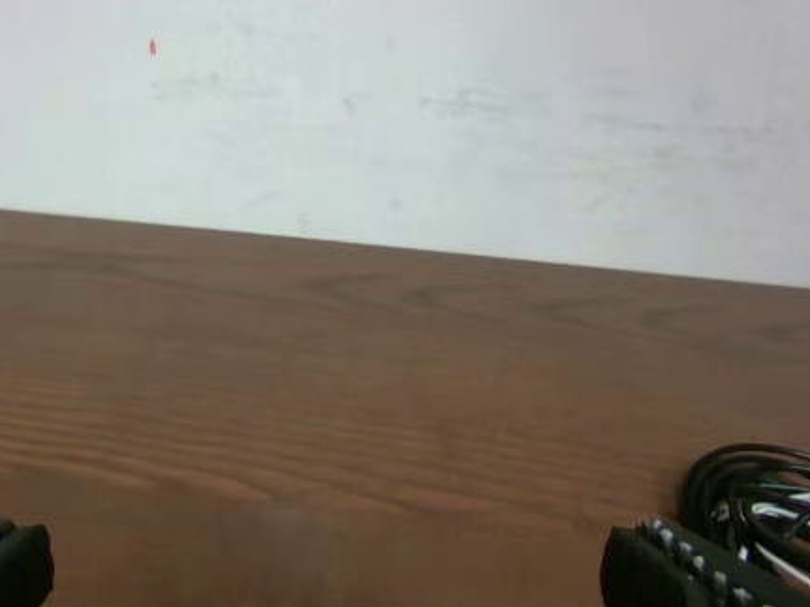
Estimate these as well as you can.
1. Robot self-check: advance 10 in in gripper direction; still short of the coil seen at (805,517)? Yes or no?
no
2. Do I correct left or right to get aligned with the coil seen at (805,517)?
right
